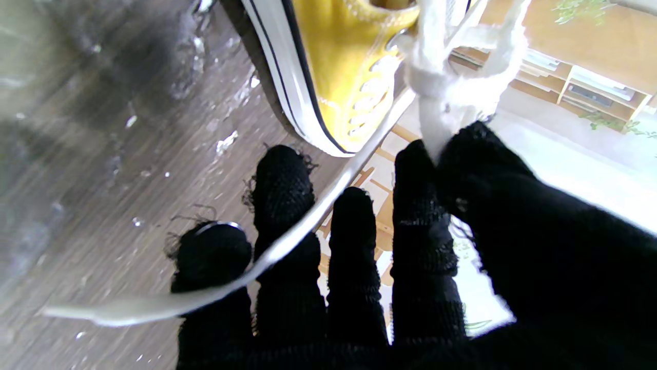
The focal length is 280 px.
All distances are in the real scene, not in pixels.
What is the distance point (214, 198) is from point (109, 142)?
0.09 metres

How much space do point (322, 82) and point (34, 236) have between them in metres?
0.13

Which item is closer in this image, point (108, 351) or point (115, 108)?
point (115, 108)

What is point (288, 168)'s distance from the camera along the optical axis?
0.288ft

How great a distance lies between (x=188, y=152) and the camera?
0.15 m

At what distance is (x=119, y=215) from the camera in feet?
0.43

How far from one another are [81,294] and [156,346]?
130 millimetres

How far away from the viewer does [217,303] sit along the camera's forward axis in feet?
0.28

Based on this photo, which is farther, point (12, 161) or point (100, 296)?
point (100, 296)

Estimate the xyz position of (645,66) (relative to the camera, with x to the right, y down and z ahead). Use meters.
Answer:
(0.485, -0.187, 0.412)

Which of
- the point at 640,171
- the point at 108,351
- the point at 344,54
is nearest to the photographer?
the point at 344,54

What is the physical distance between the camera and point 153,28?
0.10 metres

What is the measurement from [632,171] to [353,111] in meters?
0.51

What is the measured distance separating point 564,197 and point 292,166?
6.8 centimetres

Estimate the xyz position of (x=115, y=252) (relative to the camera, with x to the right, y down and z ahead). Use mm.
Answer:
(-107, 32, 142)

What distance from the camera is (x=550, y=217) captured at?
0.06 meters

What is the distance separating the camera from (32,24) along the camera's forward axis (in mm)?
73

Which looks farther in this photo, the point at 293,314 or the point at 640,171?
the point at 640,171

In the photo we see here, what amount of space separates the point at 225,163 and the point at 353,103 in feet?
0.29

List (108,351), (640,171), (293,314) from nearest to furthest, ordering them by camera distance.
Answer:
(293,314), (108,351), (640,171)

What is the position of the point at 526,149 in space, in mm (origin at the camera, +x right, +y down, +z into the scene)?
(319, -64, 443)

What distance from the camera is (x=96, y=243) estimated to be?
12.9 cm

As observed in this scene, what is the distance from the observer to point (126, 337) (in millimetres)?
190
